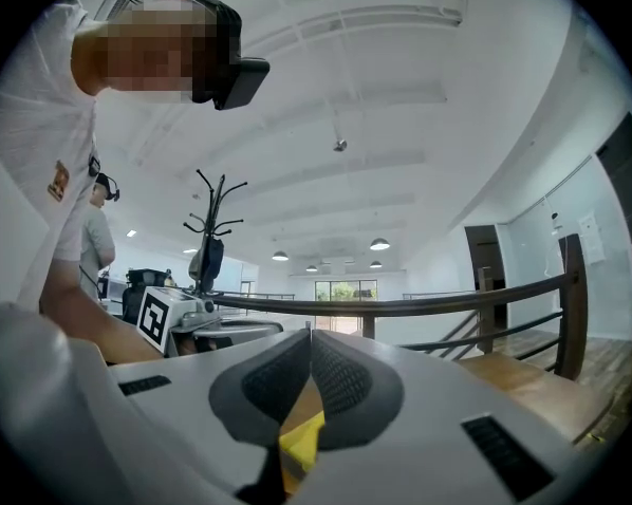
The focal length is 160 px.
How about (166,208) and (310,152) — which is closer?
(310,152)

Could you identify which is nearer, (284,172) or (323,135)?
(323,135)

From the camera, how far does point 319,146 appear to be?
10.896 ft

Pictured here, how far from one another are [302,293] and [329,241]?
9.576 ft

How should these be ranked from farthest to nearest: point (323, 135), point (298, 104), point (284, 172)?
point (284, 172)
point (323, 135)
point (298, 104)

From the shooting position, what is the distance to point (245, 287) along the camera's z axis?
7.143 metres

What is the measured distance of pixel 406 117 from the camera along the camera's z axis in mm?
2441

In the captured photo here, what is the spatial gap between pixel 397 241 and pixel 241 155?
7376 millimetres

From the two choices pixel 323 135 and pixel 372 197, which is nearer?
pixel 323 135

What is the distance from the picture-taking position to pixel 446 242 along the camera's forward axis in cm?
357.1

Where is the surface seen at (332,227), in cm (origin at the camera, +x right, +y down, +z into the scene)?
(71.5, -107.6, 684.5)

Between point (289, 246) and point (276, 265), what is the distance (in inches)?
45.47

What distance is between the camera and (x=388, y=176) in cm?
418.3

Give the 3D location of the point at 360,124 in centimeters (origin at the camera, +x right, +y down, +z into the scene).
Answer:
(96.2, -265.8, 272.1)

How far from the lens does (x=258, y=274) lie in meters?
7.397

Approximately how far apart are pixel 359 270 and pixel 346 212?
358.8cm

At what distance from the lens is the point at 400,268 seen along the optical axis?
819.0 centimetres

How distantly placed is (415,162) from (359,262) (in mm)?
5550

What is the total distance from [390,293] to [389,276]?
89.1cm

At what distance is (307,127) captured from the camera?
2826 mm

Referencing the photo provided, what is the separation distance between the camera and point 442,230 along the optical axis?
3616 mm

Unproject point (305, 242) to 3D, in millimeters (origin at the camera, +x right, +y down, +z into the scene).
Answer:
(-498, -499, 7897)

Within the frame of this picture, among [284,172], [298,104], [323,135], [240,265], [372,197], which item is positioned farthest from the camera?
[240,265]
